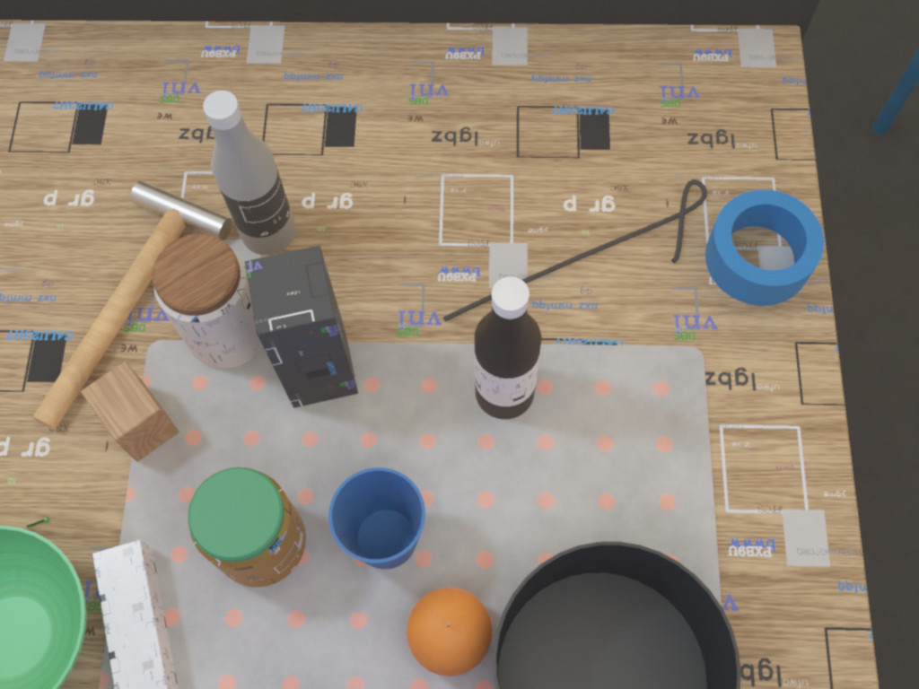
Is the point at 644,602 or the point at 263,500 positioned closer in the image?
the point at 263,500

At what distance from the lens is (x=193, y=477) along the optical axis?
1.052 metres

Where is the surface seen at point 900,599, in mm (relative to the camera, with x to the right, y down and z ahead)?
(666, 386, 1620)

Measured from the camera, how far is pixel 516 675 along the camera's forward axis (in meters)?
0.971

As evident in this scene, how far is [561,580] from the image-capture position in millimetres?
1002

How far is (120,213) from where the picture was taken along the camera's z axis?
1.171m

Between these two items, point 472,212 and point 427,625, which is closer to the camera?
point 427,625

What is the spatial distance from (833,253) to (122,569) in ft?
4.385

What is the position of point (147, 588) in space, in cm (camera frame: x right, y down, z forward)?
(-28.2, 22.1, 97.1)

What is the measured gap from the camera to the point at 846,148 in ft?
6.316

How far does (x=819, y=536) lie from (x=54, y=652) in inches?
28.48

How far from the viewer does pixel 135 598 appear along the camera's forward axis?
967 mm

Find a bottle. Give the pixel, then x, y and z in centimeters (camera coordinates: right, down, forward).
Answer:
[506,353], at (4.1, 0.7, 92.5)

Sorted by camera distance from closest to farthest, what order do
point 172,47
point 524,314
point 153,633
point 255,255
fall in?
point 524,314 → point 153,633 → point 255,255 → point 172,47

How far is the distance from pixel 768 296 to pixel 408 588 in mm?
465

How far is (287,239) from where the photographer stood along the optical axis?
1.139m

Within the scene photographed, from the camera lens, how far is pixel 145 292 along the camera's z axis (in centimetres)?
113.3

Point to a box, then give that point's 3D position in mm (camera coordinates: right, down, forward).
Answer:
(301,326), at (-133, -16, 907)

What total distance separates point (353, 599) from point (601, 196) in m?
0.502
